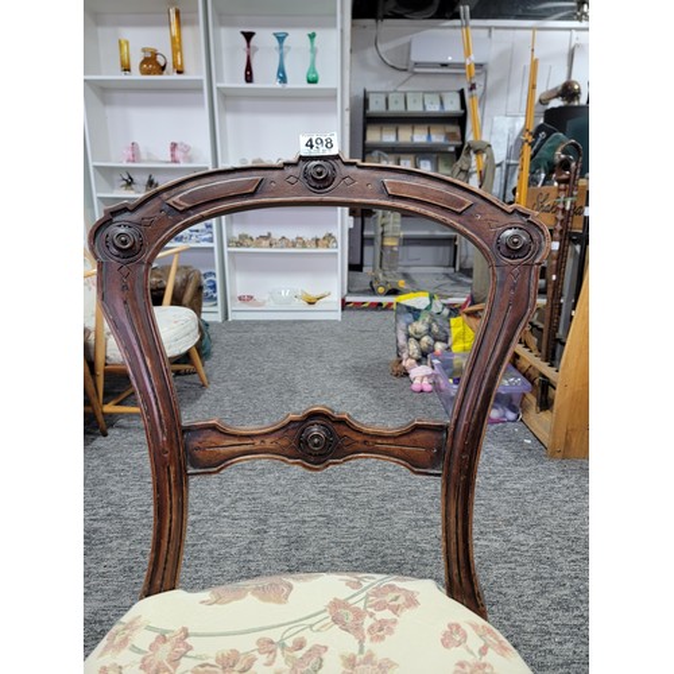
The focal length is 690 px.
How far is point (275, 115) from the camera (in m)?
3.19
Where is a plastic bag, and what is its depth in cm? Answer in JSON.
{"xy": [429, 326], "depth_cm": 244.1}
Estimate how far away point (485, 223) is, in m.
1.03
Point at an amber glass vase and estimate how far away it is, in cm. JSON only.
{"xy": [175, 41], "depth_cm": 294.1}
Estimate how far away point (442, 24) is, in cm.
439.4
